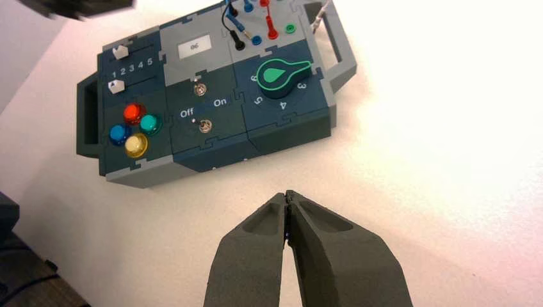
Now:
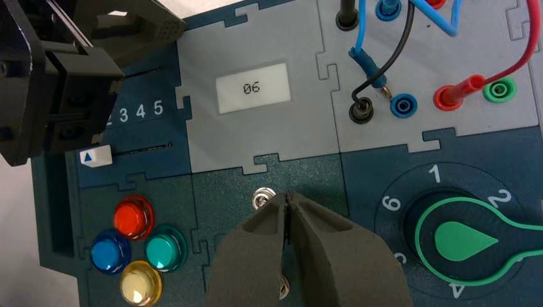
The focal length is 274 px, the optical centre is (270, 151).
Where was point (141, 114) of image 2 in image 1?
[141, 66]
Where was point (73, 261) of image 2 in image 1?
[97, 146]
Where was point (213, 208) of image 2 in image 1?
[175, 99]
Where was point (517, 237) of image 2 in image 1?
[292, 68]
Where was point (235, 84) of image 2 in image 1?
[187, 46]
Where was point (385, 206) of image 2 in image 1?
[252, 80]
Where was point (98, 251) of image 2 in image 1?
[113, 130]
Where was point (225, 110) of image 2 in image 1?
[182, 57]
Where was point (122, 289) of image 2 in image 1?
[126, 146]
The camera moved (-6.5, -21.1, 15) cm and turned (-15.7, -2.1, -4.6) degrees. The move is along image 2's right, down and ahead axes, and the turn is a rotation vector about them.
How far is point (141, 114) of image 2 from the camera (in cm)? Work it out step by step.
In image 1: (141, 66)
Lens distortion: small
With the camera's turn undone = (141, 66) rotated by (15.7, 2.1, 4.6) degrees = (147, -36)
Parallax in y = -36 - 114 = -150 px
Pixels from centre = -36 - 151 = -187 px
Depth = (focal length · move down - pixels from centre · move ahead) / parallax = (274 · (-21.1) - (-187) · 15) / (-150) = (-5781.4 - (-2805)) / (-150) = -2976.4 / (-150) = 19.8 cm
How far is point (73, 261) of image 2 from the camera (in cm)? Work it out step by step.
In image 1: (97, 146)
Lens distortion: small
With the camera's turn undone = (97, 146) rotated by (15.7, 2.1, 4.6) degrees = (107, 55)
Parallax in y = 55 - 261 = -206 px
Pixels from centre = 55 - 151 = -96 px
Depth = (focal length · move down - pixels from centre · move ahead) / parallax = (274 · (-21.1) - (-96) · 15) / (-206) = (-5781.4 - (-1440)) / (-206) = -4341.4 / (-206) = 21.1 cm
